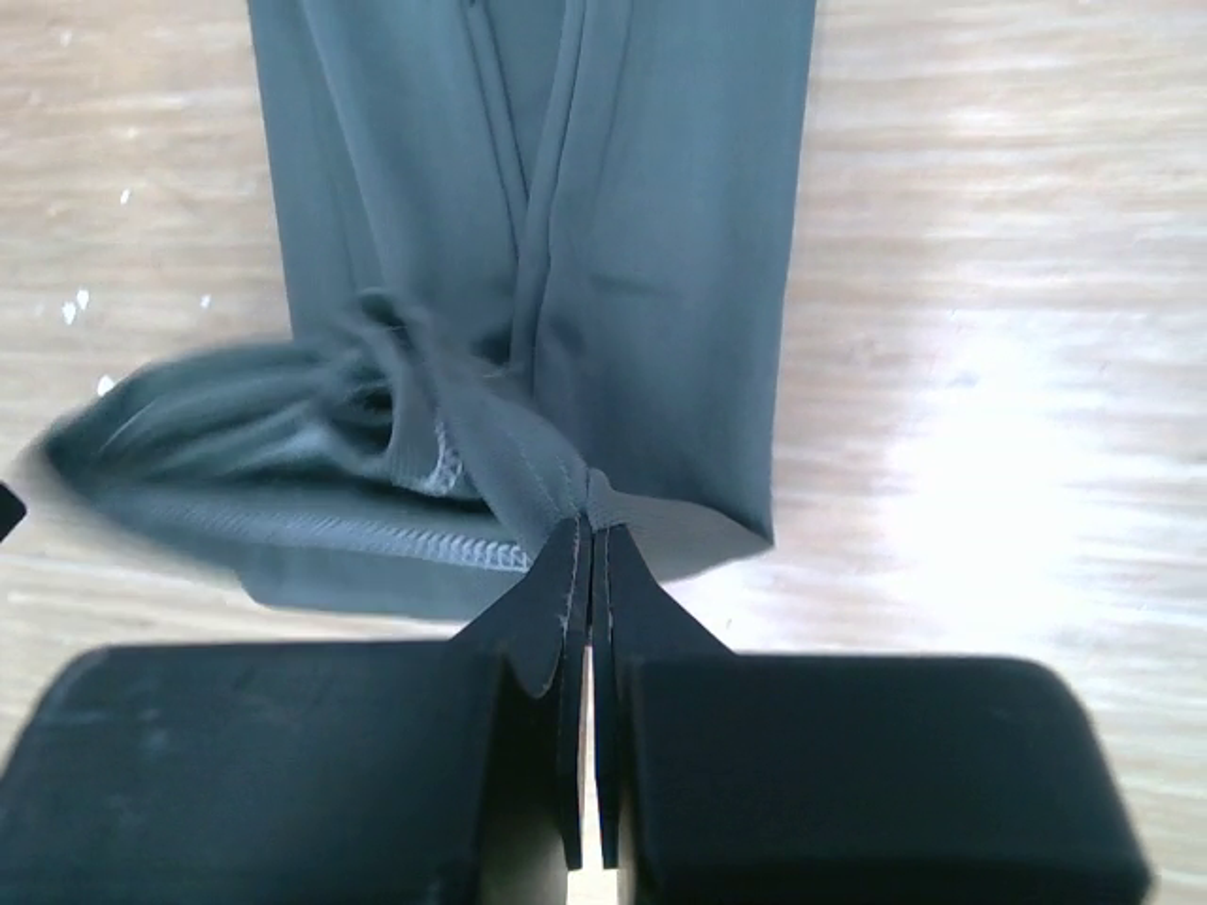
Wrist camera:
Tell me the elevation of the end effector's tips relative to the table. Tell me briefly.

I'd estimate 14 centimeters.

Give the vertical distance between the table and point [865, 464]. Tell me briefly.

Its height is 0 centimeters.

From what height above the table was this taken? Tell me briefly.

The camera is at 28 centimeters.

